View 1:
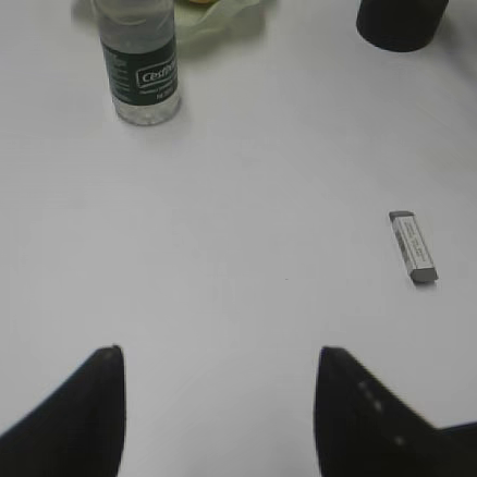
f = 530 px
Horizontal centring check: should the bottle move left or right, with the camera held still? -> right
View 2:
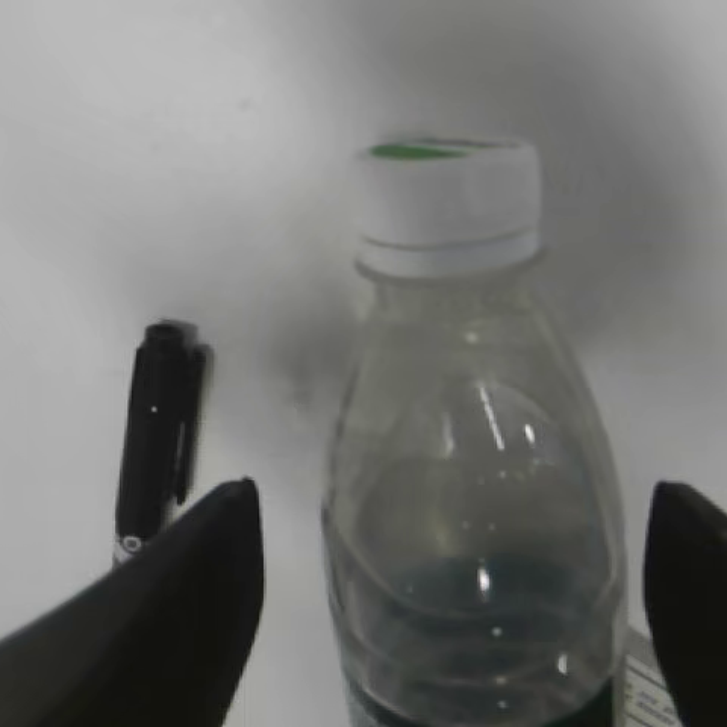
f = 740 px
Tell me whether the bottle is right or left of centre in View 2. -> right
